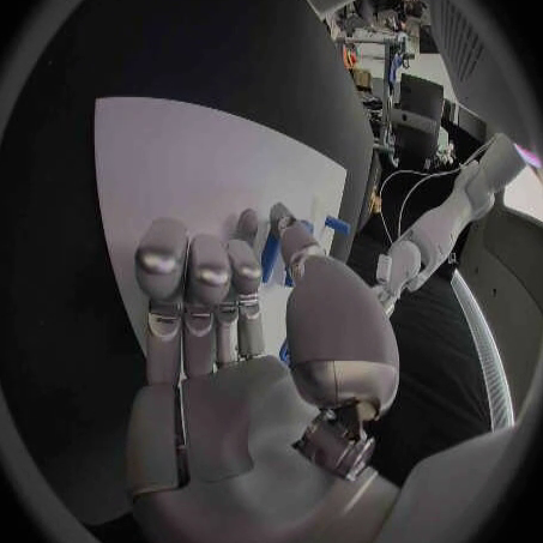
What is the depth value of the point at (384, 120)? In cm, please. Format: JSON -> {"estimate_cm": 75.1}
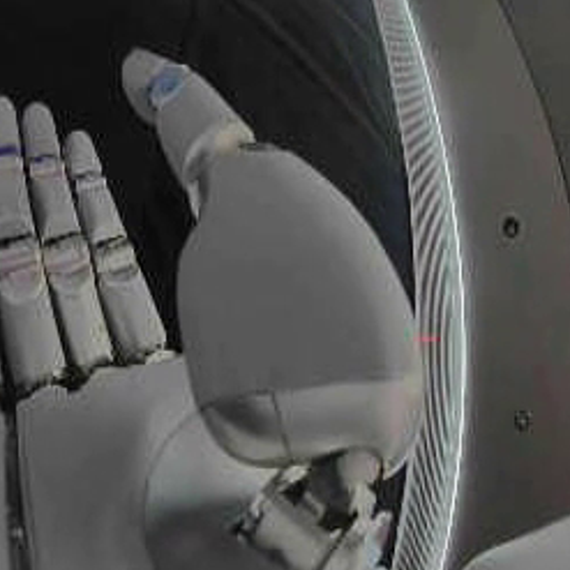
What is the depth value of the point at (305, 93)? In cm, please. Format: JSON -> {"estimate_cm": 112.3}
